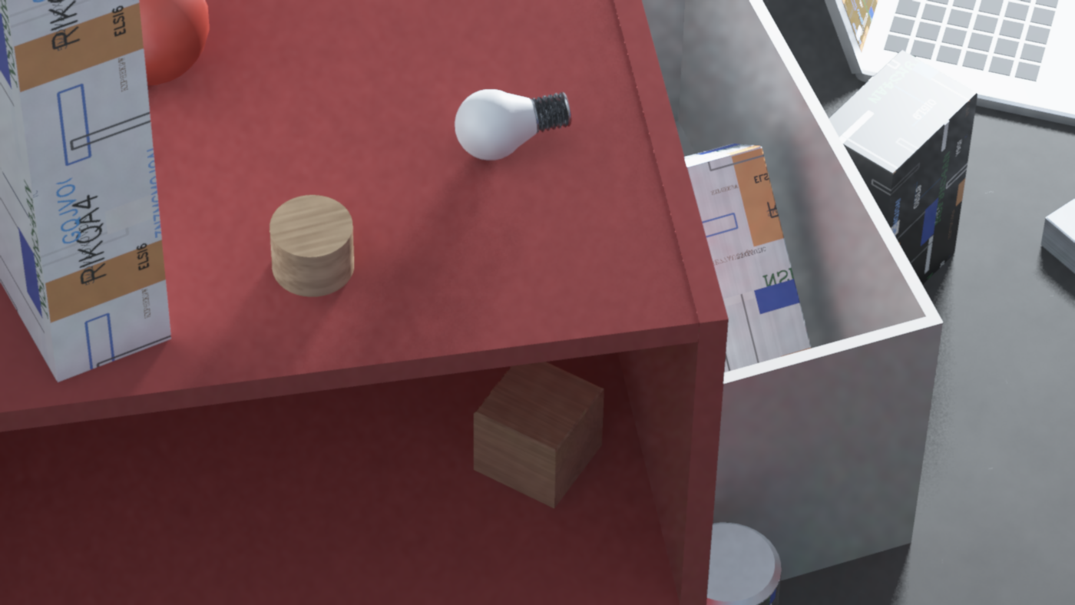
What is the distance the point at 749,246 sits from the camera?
2432 mm

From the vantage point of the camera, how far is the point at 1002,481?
8.190 ft

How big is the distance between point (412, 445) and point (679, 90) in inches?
30.63

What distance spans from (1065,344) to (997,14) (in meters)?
0.298

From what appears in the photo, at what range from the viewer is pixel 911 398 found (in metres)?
2.343

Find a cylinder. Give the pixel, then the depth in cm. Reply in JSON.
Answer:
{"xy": [312, 246], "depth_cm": 170.9}

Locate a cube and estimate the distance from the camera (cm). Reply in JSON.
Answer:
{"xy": [538, 430], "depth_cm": 189.2}

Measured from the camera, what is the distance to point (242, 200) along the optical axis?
1763 mm

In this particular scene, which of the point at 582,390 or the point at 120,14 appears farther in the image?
the point at 582,390

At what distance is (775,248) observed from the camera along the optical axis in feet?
7.992

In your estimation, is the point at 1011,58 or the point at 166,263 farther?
the point at 1011,58

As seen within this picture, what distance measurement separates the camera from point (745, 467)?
2335 millimetres

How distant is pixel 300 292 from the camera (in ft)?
5.658

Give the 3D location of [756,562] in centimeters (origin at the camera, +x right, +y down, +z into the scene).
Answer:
(13.2, 15.6, 230.0)

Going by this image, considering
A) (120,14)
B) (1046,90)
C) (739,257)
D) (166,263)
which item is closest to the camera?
(120,14)

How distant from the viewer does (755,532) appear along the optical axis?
7.597 ft

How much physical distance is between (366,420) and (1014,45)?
3.023 ft

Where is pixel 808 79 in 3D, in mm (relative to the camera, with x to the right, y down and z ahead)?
(193, -159, 2728)

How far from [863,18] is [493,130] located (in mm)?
1004
